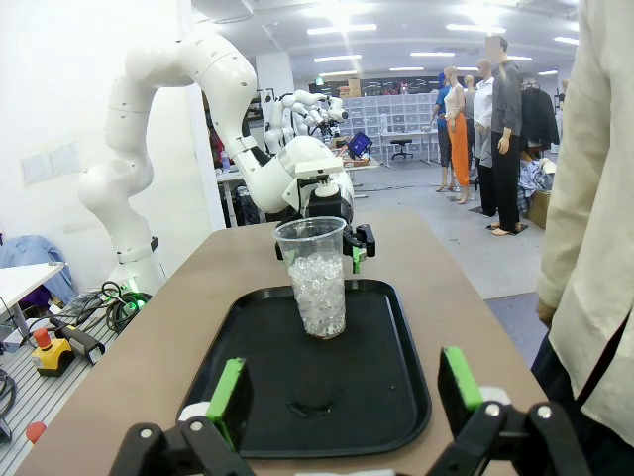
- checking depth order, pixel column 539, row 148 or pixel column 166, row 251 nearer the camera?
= pixel column 166, row 251
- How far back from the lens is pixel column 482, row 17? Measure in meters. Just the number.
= 4.03
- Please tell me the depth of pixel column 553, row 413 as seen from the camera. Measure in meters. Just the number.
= 0.08
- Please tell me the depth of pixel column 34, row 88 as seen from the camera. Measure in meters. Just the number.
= 1.71
